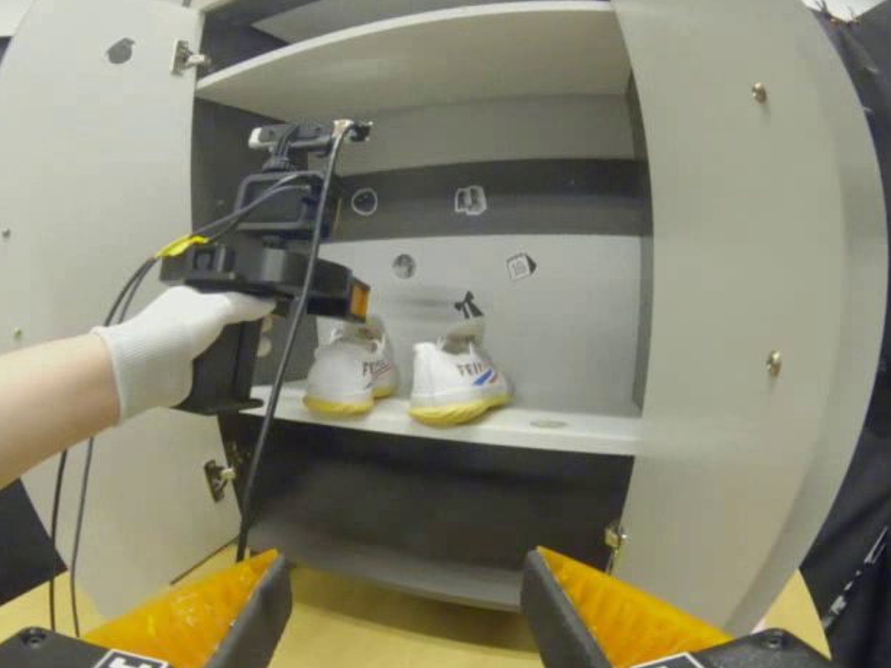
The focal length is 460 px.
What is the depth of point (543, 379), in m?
0.609
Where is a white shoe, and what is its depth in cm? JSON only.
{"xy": [352, 380], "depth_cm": 39.6}
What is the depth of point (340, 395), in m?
0.394
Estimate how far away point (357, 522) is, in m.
0.600
